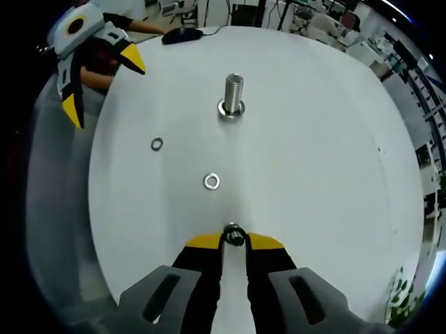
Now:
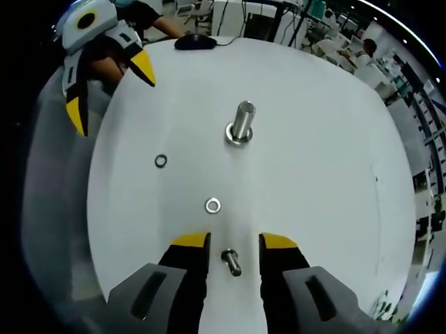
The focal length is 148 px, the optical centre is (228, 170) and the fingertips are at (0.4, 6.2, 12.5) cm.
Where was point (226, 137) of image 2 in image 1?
[219, 113]
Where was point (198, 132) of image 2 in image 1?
[191, 113]
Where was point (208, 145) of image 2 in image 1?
[202, 123]
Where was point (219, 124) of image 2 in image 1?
[211, 103]
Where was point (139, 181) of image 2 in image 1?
[137, 167]
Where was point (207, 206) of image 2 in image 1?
[206, 182]
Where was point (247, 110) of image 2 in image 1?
[235, 80]
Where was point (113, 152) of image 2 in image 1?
[110, 144]
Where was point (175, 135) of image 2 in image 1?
[169, 118]
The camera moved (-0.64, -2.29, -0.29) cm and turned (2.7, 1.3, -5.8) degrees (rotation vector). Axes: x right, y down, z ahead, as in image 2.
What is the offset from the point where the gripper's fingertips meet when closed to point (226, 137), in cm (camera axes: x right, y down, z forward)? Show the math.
Same point in image 1: (219, 113)
Lens distortion: too large to triangulate
Depth ≈ 18.8 cm
Right of the camera = (x − centre x) × depth / focal length = (226 − 228) × 18.8 / 148 = -0.3 cm
Down from the camera = (y − centre y) × depth / focal length = (137 − 170) × 18.8 / 148 = -4.2 cm
Offset = (right, down, depth) − fingertips = (-0.3, -4.2, 18.8) − (0.4, 6.2, 12.5) = (-0.7, -10.4, 6.3) cm
Between the fingers? no
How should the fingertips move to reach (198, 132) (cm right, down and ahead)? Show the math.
Same point in image 1: (191, 113)
Lens distortion: too large to triangulate
Depth ≈ 19.9 cm
Right of the camera ≈ -4.2 cm
Down from the camera ≈ -5.2 cm
Offset = (right, down, depth) − fingertips = (-4.2, -5.2, 19.9) − (0.4, 6.2, 12.5) = (-4.6, -11.4, 7.4) cm
Between the fingers? no
